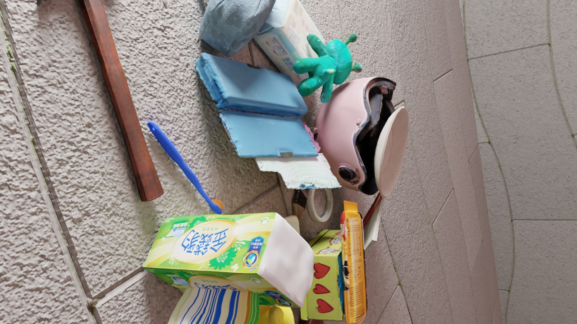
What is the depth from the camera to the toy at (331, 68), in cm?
77.8
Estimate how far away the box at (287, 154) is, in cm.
71.7
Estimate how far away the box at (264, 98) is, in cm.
68.5
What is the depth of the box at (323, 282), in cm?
79.3
